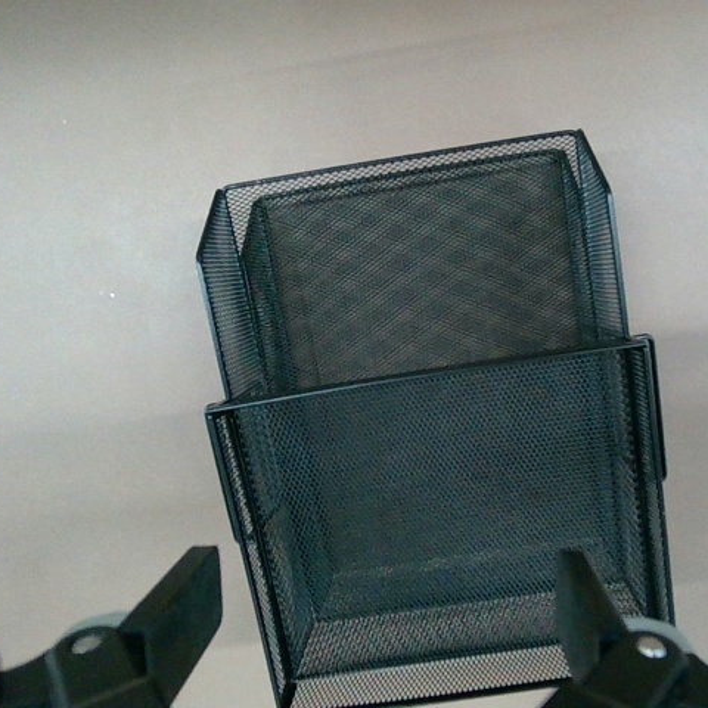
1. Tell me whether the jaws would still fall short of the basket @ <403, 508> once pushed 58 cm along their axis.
no
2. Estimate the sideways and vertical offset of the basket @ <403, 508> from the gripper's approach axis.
left: 1.0 cm; down: 10.3 cm
